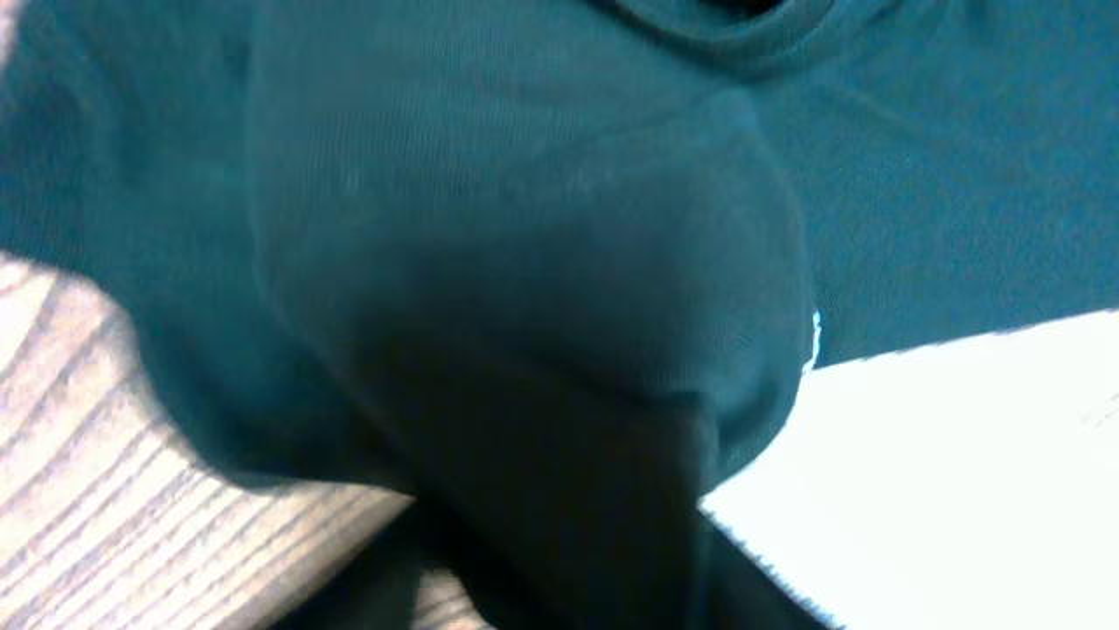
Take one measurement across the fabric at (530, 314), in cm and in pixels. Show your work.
Real size ≈ 26.3 cm
Opposite edges: (132, 314), (1069, 314)
Apparent size = 1069 - 132 = 937 px
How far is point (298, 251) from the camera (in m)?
0.141
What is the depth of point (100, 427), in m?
0.156
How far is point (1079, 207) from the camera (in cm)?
15.6
